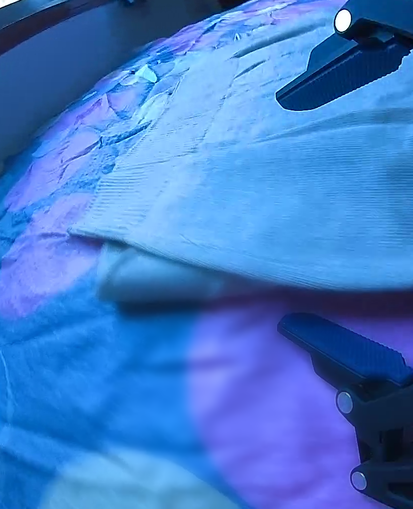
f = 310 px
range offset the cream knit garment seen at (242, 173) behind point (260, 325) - 46mm.
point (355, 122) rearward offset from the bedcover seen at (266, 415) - 52mm.
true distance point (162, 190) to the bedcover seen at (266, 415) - 141mm.
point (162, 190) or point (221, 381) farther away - Point (162, 190).
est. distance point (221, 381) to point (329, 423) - 42mm.
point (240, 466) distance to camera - 83mm.
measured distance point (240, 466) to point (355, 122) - 169mm.
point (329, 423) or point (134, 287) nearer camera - Point (329, 423).
